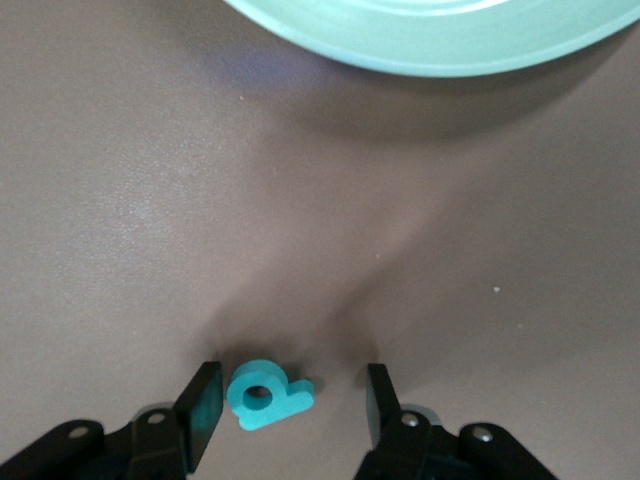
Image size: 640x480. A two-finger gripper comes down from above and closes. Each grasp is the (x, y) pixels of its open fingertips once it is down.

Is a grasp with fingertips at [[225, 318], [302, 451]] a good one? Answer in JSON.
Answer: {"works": true}

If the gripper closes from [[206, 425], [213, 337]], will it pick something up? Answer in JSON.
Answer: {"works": false, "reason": "misses"}

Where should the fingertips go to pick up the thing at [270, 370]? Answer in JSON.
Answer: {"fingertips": [[244, 338], [293, 432]]}

